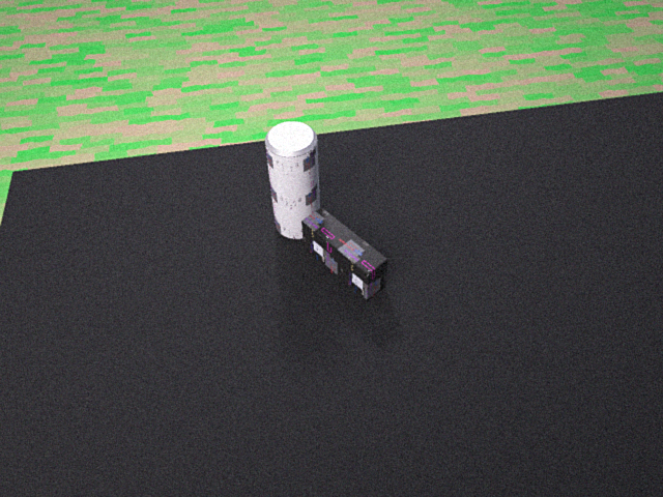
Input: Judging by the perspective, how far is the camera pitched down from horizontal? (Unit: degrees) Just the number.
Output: 51
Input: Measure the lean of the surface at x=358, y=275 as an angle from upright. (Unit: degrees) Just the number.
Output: 0
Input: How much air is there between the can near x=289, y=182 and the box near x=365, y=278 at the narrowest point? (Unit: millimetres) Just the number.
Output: 7
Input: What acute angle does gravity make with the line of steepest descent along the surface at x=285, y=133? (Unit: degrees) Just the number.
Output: 90
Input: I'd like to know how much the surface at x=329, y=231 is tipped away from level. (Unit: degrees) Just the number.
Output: 0
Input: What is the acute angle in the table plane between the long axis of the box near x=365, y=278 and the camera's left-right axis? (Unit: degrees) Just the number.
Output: 47
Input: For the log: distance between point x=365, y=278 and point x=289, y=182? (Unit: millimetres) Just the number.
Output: 126
